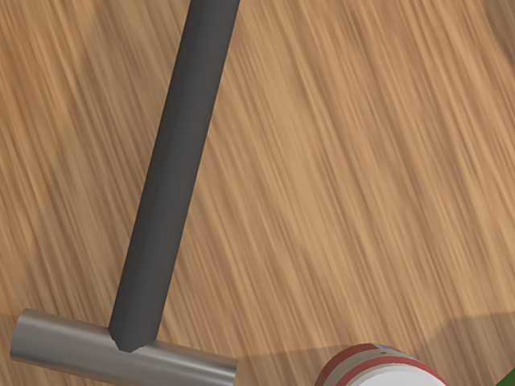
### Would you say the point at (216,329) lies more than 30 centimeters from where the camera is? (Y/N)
Y

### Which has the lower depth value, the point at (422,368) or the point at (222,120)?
point at (422,368)

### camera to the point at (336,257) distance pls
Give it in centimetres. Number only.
50.4

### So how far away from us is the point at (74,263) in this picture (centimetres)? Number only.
50.4

